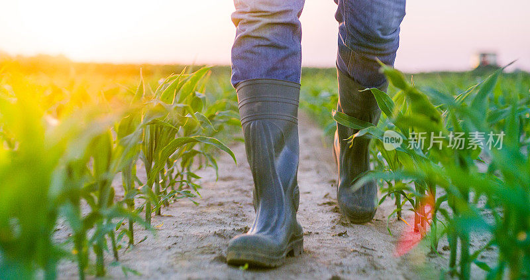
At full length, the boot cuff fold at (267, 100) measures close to 13.5 cm.
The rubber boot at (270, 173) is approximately 9.6 cm in width.
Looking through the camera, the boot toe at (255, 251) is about 111.7 cm away.
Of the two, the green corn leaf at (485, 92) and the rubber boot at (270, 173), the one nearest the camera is the green corn leaf.
